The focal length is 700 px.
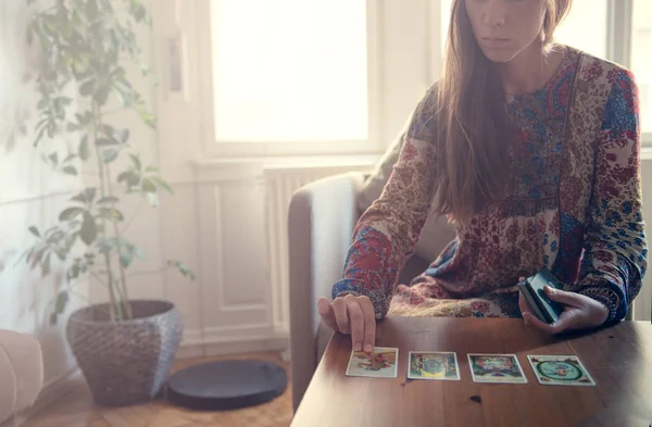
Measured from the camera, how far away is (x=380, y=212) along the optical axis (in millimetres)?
1287

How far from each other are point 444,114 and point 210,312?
6.13ft

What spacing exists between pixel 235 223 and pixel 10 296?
0.97 metres

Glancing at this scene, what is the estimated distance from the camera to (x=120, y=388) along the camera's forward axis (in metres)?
2.42

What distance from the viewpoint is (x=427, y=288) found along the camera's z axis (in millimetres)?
1486

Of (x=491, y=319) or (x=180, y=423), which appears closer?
(x=491, y=319)

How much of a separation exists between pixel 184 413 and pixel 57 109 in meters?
1.10

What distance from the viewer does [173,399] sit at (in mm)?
2469

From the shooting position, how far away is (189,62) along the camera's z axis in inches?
112

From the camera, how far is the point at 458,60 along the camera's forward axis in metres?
1.37

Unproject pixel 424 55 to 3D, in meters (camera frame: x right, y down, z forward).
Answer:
(0.40, -0.64, 2.84)

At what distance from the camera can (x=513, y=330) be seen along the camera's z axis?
101 cm

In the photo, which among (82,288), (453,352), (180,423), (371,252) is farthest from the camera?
(82,288)

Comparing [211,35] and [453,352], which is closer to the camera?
[453,352]

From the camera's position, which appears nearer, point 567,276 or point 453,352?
point 453,352

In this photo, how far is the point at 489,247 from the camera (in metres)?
1.38

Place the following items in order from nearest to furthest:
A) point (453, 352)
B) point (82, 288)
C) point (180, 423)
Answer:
1. point (453, 352)
2. point (180, 423)
3. point (82, 288)

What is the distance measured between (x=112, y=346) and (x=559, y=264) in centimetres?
159

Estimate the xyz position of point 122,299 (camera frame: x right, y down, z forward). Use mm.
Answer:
(-755, 318, 2604)

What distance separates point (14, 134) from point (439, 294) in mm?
1529

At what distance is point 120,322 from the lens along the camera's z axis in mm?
2379

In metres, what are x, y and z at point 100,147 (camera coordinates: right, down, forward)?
(-0.87, -0.26, 2.72)

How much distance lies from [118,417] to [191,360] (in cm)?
59
